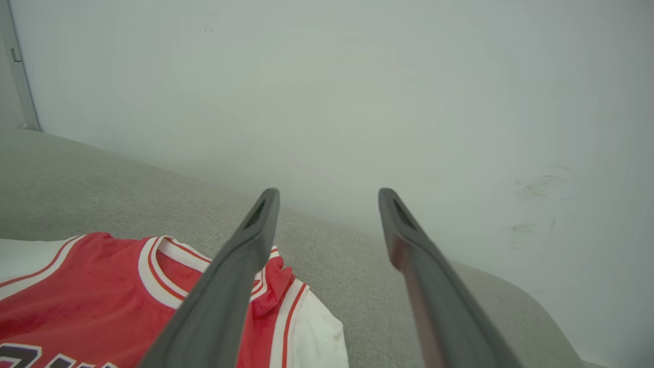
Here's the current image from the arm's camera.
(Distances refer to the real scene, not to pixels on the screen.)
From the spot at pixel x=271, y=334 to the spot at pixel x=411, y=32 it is 0.507 m.
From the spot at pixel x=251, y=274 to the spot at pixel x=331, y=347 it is 0.195 m.
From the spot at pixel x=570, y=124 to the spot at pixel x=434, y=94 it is 0.252 m.
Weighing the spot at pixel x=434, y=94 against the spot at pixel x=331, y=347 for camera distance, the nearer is the spot at pixel x=331, y=347.
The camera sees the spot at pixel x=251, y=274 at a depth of 0.077 m.
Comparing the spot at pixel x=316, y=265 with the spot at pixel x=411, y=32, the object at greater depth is the spot at pixel x=411, y=32.
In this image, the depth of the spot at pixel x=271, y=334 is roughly 0.220 m.
